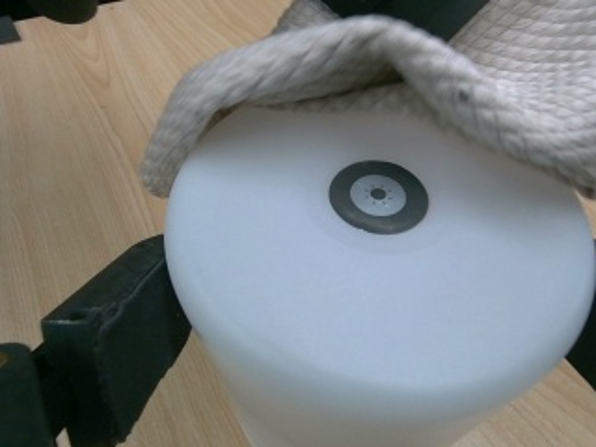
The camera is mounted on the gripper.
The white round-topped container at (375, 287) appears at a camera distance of 6.2 cm.
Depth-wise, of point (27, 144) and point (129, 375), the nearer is point (129, 375).
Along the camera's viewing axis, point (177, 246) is 6.9 cm out.
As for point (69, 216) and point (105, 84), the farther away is point (105, 84).
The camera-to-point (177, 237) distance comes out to 7.0 cm.
